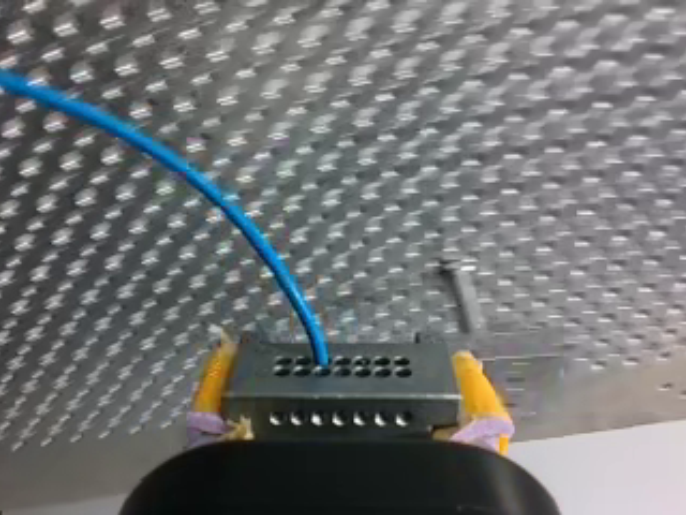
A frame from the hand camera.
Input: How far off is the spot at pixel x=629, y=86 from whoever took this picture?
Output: 302 millimeters.
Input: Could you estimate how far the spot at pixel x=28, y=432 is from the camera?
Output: 417 millimeters.
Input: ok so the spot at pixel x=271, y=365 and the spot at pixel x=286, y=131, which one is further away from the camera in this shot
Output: The spot at pixel x=286, y=131.
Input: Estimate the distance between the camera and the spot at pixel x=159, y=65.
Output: 284 millimeters.
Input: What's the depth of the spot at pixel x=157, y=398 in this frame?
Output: 406 millimeters.
